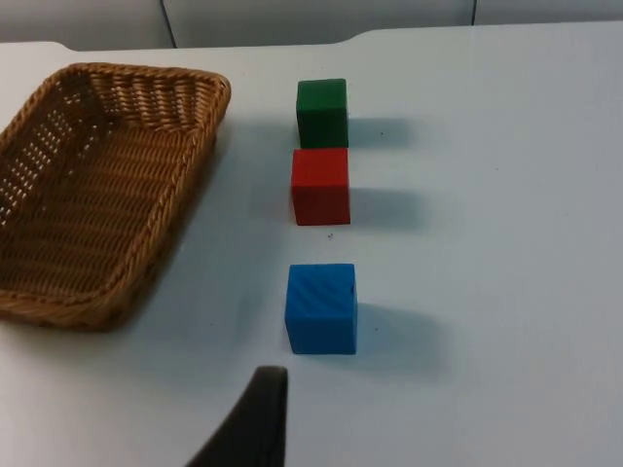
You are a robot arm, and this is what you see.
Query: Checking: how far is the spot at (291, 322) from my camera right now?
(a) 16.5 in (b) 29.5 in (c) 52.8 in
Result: a
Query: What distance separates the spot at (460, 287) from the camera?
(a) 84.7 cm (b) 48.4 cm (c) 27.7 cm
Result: b
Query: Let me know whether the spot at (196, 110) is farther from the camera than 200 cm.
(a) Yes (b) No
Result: b
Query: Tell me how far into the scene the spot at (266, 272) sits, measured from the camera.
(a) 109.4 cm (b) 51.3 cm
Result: b
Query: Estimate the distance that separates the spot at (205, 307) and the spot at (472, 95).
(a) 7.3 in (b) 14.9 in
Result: b
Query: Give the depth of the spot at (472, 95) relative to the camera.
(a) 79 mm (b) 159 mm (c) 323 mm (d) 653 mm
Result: d
